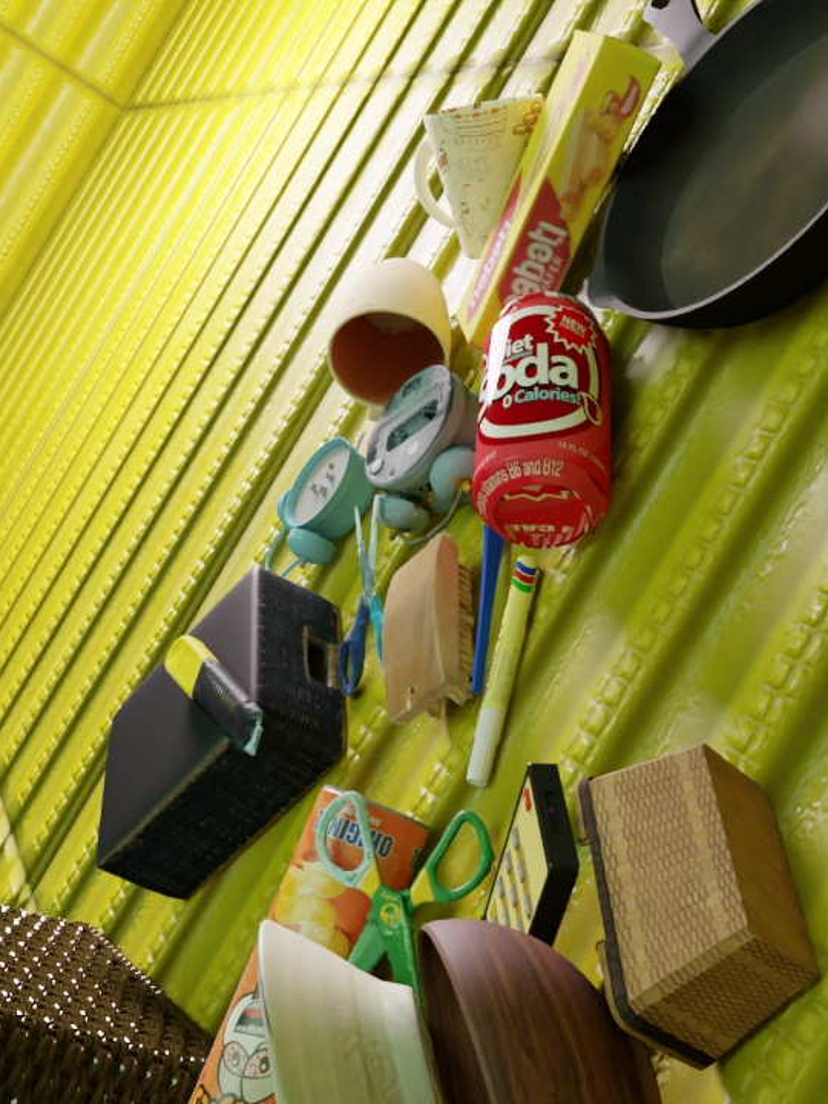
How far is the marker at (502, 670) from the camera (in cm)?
76.4
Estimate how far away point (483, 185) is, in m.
0.926
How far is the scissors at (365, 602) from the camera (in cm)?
89.3
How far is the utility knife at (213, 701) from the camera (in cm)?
85.3
